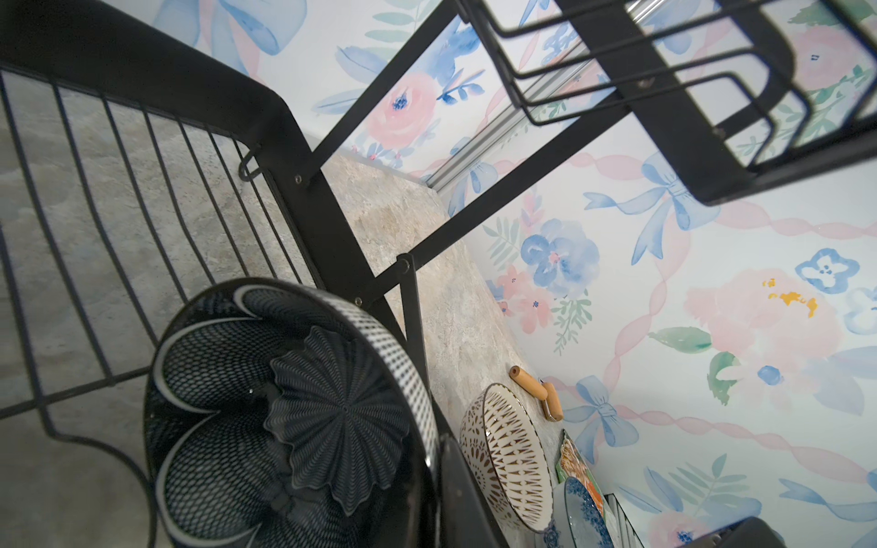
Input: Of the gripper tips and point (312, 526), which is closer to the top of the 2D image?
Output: The gripper tips.
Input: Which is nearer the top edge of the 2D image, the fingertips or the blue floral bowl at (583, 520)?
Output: The fingertips.
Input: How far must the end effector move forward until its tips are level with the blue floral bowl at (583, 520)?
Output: 14.0 cm.
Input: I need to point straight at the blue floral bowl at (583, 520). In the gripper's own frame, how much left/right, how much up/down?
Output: 17.9 cm to the right / 31.4 cm down.
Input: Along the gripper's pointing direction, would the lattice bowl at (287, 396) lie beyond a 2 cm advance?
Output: Yes.
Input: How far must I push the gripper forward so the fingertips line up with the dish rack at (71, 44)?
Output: 11.4 cm.
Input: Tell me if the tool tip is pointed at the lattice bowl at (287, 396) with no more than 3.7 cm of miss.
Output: No.
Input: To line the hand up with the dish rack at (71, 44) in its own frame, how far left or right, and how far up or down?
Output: 17.0 cm to the left / 11.5 cm up.
